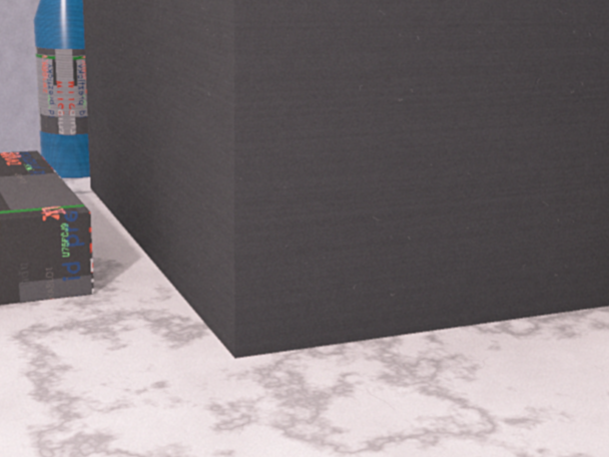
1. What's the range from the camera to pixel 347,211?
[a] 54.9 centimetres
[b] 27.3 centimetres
a
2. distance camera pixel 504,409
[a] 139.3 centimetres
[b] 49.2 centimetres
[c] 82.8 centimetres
b
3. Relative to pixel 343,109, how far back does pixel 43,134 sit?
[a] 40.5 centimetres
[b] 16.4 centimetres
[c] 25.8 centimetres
a
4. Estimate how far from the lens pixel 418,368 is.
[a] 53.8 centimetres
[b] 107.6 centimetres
a
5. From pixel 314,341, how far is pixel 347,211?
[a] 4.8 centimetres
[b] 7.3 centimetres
b
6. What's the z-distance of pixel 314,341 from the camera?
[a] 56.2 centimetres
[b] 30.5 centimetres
a
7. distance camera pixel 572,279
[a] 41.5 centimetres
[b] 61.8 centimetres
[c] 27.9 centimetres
b
